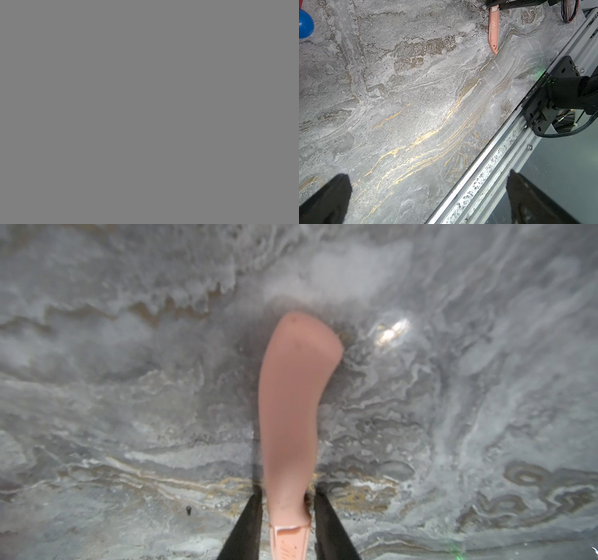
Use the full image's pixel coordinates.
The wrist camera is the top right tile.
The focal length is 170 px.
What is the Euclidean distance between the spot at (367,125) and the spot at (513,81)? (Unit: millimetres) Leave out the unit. 289
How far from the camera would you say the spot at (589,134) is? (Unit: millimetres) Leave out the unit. 485
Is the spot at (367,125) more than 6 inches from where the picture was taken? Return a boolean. True
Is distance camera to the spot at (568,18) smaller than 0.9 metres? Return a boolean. True
